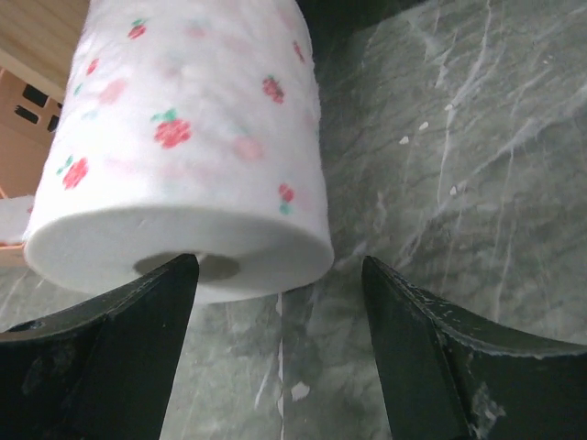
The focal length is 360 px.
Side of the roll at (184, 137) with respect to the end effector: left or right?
Left
